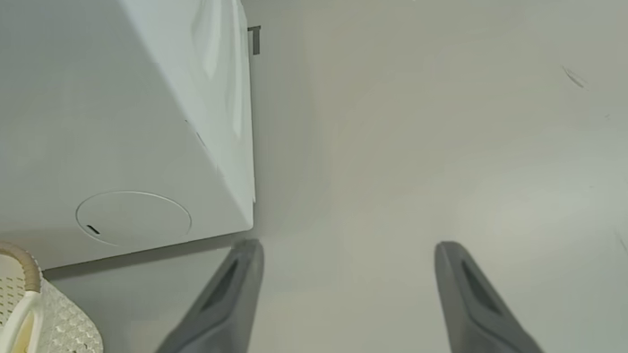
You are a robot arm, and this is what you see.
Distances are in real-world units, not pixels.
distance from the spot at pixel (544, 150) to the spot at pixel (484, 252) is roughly 0.18 m
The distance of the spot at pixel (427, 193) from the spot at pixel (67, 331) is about 0.41 m.
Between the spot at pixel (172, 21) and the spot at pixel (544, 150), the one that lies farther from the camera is the spot at pixel (544, 150).
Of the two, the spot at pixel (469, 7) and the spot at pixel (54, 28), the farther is the spot at pixel (469, 7).
